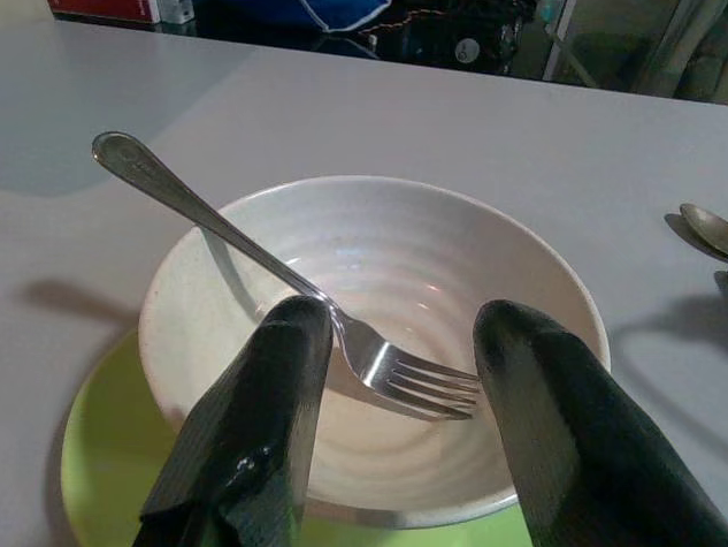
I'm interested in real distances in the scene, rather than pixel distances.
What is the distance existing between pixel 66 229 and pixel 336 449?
232 mm

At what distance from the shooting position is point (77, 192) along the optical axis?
331 mm

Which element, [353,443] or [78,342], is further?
[78,342]

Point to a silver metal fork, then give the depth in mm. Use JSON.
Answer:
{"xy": [286, 279], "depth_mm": 193}

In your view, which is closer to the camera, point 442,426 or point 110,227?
point 442,426

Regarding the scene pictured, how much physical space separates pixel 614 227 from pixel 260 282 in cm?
27.2

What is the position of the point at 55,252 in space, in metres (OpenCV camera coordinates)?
(-0.182, -0.012, 0.279)

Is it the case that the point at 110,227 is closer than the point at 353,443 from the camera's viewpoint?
No

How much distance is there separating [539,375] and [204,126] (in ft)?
1.388

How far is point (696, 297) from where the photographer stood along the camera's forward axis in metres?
0.291

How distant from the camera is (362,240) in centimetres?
23.3

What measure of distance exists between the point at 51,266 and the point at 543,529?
0.947ft

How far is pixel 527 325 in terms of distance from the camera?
84 millimetres

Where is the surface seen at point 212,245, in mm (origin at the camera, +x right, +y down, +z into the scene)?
(-63, -11, 195)

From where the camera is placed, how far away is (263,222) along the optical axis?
21.5cm

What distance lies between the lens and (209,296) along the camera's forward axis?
0.190 meters

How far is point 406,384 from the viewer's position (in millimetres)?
198

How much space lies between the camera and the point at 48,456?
0.183 metres
